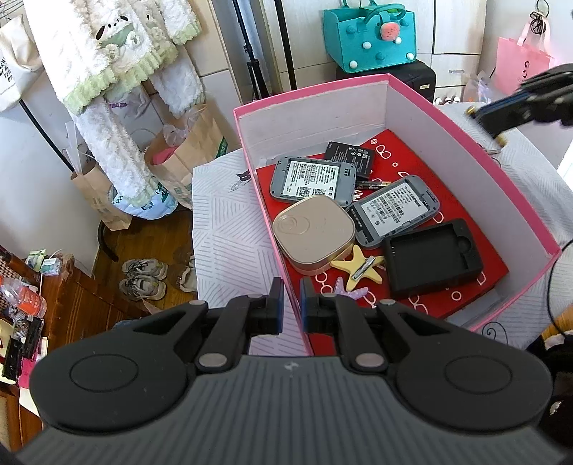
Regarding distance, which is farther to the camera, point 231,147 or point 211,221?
point 231,147

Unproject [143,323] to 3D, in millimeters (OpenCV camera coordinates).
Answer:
(-47, 32, 71)

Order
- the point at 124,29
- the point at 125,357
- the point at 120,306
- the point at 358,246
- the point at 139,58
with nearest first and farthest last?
1. the point at 125,357
2. the point at 358,246
3. the point at 124,29
4. the point at 139,58
5. the point at 120,306

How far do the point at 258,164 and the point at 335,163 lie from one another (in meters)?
0.101

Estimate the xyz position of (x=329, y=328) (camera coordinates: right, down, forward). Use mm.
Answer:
(15, 41, 96)

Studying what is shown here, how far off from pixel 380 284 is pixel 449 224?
0.089 meters

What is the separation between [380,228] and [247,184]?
181mm

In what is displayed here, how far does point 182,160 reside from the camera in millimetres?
816

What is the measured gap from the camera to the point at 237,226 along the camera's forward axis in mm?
310

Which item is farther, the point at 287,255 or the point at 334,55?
the point at 334,55

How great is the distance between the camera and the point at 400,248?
0.778ft

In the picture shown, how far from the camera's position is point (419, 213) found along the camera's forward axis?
0.255 metres

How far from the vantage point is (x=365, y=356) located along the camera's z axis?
0.060 meters

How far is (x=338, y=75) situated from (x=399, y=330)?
0.970m

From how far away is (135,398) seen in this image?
4.1 cm

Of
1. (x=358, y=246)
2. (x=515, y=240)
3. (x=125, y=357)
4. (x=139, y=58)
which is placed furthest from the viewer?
(x=139, y=58)

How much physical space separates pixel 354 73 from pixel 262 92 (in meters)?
0.541

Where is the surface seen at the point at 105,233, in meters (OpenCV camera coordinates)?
(-0.951, 0.056, 1.141)

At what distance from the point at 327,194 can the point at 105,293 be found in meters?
0.784

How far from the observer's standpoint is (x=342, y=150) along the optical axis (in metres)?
0.339

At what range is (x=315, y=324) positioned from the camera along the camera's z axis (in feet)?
0.315

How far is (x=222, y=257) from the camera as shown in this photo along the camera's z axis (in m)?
0.289

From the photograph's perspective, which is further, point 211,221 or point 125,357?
point 211,221
